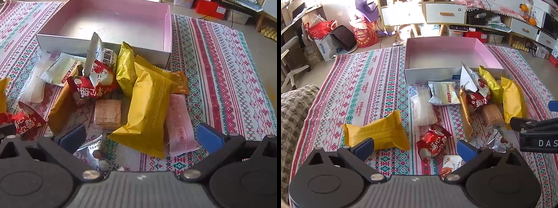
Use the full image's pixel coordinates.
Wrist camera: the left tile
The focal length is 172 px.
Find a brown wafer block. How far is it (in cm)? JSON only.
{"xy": [107, 113], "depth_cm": 21.4}
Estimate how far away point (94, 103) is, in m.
0.245
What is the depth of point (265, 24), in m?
1.162
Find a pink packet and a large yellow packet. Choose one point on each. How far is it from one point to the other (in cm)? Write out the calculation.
Pink packet: at (180, 124), depth ~ 20.9 cm
Large yellow packet: at (147, 107), depth ~ 18.4 cm
Gap in the image plane ~ 5.0 cm
Depth gap = 20.9 - 18.4 = 2.5 cm
Total distance = sqrt(gap in the image plane**2 + depth gap**2) = sqrt(5.0**2 + 2.5**2) = 5.6 cm
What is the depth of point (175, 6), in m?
1.180
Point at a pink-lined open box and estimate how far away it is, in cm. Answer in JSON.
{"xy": [119, 25], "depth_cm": 37.9}
